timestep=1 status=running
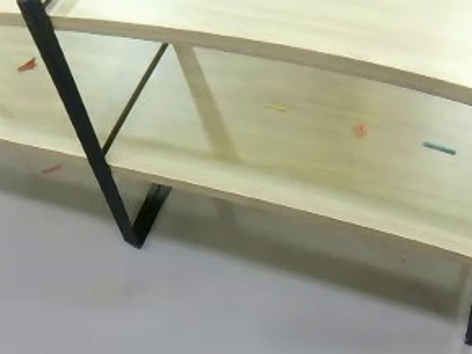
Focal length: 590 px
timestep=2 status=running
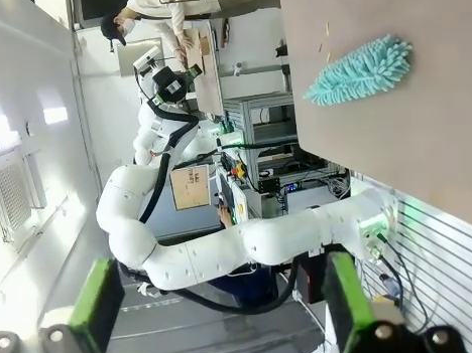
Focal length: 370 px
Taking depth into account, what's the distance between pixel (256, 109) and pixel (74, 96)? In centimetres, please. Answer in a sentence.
It comes to 405.7 centimeters.

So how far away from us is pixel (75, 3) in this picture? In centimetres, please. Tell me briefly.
Somewhere near 540.5 centimeters.

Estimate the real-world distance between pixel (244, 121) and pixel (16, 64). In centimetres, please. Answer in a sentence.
My estimate is 268.1 centimeters.

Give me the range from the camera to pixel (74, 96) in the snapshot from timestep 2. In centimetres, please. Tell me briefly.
Maybe 535.7 centimeters.

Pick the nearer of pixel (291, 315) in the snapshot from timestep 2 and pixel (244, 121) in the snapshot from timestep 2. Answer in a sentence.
Pretty sure it's pixel (244, 121) in the snapshot from timestep 2.

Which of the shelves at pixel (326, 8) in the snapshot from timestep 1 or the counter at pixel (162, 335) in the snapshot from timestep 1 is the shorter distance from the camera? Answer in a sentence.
It looks like the shelves is nearer.

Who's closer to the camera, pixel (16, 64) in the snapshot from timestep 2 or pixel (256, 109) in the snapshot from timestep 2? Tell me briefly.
Pixel (256, 109) in the snapshot from timestep 2, it seems.

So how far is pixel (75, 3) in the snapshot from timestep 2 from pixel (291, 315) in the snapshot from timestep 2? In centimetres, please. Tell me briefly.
Straight line: 630.2 centimeters.

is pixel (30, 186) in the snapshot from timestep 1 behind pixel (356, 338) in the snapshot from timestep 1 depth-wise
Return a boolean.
true

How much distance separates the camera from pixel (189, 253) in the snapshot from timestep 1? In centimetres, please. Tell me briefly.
Roughly 66.7 centimeters from the viewpoint.

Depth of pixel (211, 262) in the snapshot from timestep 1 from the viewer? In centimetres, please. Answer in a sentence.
The depth is 65.8 centimeters.

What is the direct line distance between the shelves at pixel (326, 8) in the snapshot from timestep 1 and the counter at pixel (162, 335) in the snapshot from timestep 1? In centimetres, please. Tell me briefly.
Roughly 38.9 centimeters.

